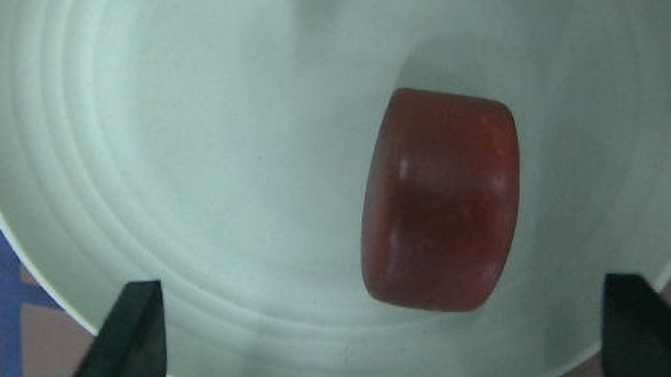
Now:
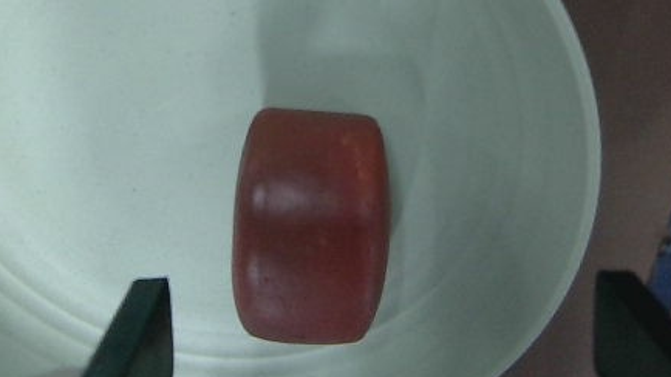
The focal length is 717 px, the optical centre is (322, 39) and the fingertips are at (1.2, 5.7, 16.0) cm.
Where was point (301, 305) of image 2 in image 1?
[433, 274]
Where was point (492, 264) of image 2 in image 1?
[592, 250]
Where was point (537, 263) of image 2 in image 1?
[641, 250]
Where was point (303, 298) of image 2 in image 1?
[437, 267]
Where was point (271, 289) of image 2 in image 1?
[408, 257]
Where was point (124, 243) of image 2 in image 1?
[242, 208]
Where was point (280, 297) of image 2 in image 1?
[415, 265]
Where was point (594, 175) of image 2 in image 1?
out of view
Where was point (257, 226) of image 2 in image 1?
[401, 197]
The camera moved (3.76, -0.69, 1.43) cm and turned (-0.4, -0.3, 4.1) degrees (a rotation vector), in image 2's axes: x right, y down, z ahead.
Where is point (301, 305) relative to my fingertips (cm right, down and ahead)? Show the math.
Match in image 1: (433, 274)
Lens distortion: small
Without the rotation = (433, 274) rotated by (0.4, 0.3, -4.1) degrees = (453, 260)
Disparity in x = 453 - 301 = 152 px
Pixels from centre = 453 - 322 = 131 px
Depth = (focal length * move right - pixels from centre * move ahead) / disparity = (717 * 3.76 - 131 * 1.43) / 152 = (2695.92 - 187.33) / 152 = 2508.59 / 152 = 16.5 cm
Right of the camera = (x - centre x) * depth / focal length = (301 - 322) * 16.5 / 717 = -0.5 cm
Down from the camera = (y - centre y) * depth / focal length = (305 - 39) * 16.5 / 717 = 6.1 cm
Offset = (right, down, depth) - fingertips = (-0.5, 6.1, 16.5) - (1.2, 5.7, 16.0) = (-1.7, 0.4, 0.5) cm
Between the fingers? yes
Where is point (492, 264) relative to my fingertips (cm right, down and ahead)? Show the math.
Match in image 1: (592, 250)
Lens distortion: small
Without the rotation = (592, 250) rotated by (0.4, 0.3, -4.1) degrees = (610, 225)
Disparity in x = 610 - 492 = 118 px
Pixels from centre = 610 - 322 = 288 px
Depth = (focal length * move right - pixels from centre * move ahead) / disparity = (717 * 3.76 - 288 * 1.43) / 118 = (2695.92 - 411.84) / 118 = 2284.08 / 118 = 19.4 cm
Right of the camera = (x - centre x) * depth / focal length = (492 - 322) * 19.4 / 717 = 4.6 cm
Down from the camera = (y - centre y) * depth / focal length = (264 - 39) * 19.4 / 717 = 6.1 cm
Offset = (right, down, depth) - fingertips = (4.6, 6.1, 19.4) - (1.2, 5.7, 16.0) = (3.4, 0.4, 3.4) cm
Between the fingers? no
